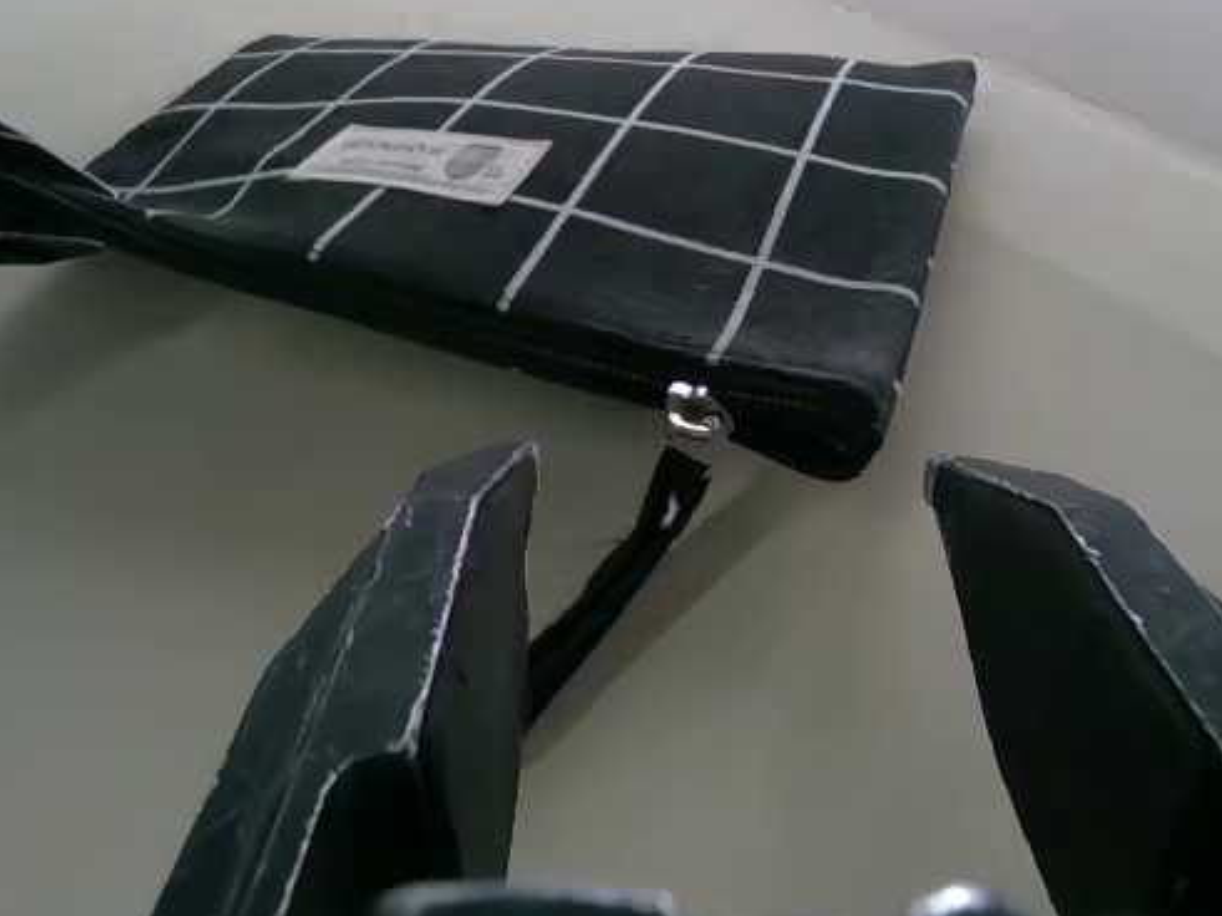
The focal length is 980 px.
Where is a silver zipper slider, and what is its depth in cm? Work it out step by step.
Location: (698, 421)
Endpoints: (665, 407), (731, 437)
Size in the image = sqrt((731 - 665)**2 + (437 - 407)**2) = 72 px
Physical size ~ 1.1 cm
Depth = focal length * physical size / size in the image = 980 * 1.1 / 72 = 15.0 cm
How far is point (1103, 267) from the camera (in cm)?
19.8
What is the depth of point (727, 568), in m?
0.162
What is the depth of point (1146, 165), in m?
0.216
